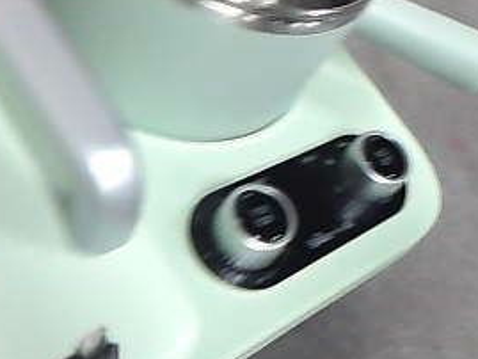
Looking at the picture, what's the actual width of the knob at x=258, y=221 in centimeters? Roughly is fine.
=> 4 cm
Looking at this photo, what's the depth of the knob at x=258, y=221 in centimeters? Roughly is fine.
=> 35 cm
